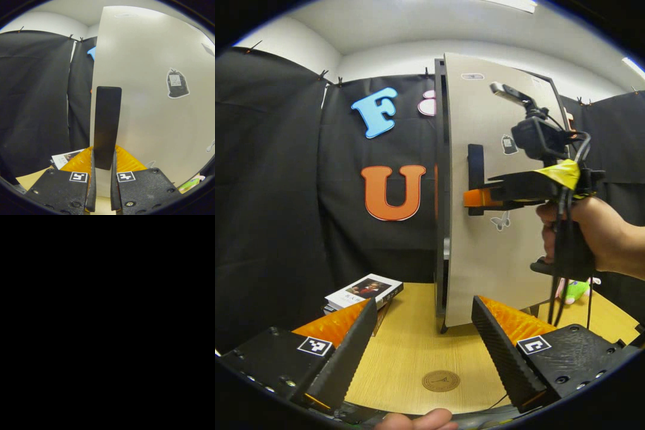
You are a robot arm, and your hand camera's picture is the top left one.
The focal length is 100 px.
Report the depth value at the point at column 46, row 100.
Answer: 0.727 meters.
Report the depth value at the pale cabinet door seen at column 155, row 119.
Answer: 0.147 meters.
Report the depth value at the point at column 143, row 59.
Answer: 0.145 meters.
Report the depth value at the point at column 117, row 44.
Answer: 0.155 meters.
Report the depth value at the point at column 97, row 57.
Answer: 0.170 meters.
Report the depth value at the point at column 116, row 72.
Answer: 0.161 meters.
